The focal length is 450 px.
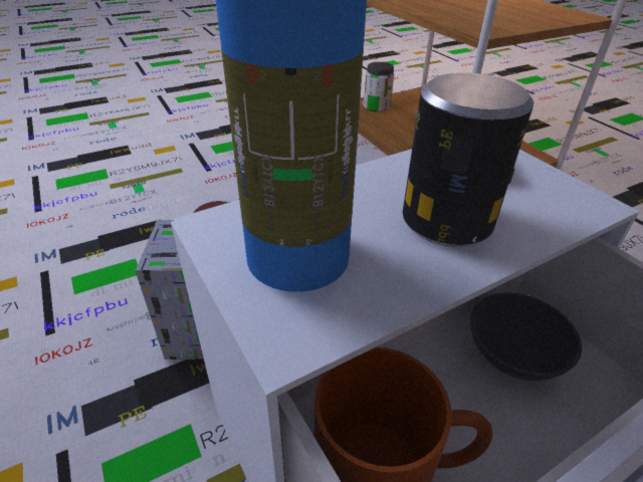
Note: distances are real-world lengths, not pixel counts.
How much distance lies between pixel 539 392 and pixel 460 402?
74 millimetres

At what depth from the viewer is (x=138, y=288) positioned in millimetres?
708

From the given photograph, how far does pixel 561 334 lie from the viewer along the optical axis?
43.0 cm

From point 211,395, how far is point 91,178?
0.616 m

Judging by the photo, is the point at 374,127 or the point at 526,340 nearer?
the point at 526,340

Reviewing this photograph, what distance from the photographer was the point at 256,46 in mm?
212

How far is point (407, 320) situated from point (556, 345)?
0.731 ft

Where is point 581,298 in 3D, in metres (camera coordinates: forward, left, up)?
(0.443, -0.253, -0.056)

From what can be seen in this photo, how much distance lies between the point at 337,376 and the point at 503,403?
0.177 meters

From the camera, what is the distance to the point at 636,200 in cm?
92.0

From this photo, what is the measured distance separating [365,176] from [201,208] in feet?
1.135

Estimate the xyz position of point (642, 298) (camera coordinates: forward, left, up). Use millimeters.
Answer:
(390, -276, -50)

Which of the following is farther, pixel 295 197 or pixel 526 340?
pixel 526 340

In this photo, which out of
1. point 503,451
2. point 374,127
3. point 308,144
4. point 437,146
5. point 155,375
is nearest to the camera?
point 308,144

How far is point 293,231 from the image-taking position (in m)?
0.277

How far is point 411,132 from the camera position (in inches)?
43.91

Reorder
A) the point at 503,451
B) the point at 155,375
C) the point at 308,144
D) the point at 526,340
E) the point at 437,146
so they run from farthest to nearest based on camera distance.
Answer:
1. the point at 155,375
2. the point at 526,340
3. the point at 503,451
4. the point at 437,146
5. the point at 308,144

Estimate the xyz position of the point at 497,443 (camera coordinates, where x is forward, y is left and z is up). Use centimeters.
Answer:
(36.9, -14.3, -16.4)

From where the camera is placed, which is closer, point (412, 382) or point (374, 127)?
point (412, 382)

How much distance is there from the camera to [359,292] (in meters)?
0.310

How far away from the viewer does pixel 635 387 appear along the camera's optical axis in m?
0.412

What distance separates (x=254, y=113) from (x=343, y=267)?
0.427 feet

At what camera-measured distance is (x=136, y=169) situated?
0.989m
